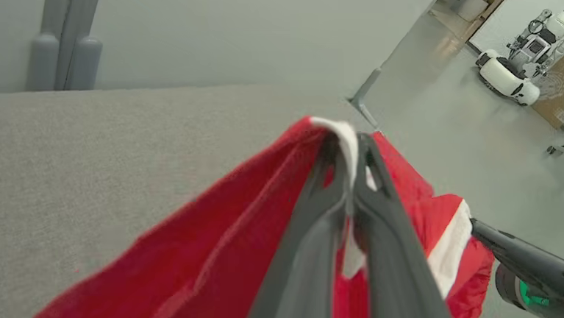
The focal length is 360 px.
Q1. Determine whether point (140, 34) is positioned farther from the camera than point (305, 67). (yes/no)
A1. no

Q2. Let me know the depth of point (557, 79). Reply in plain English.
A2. Around 9.8 feet.

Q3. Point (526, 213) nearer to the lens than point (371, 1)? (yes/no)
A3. no

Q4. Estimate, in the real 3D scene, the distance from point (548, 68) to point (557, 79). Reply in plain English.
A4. Best guess: 0.4 feet.

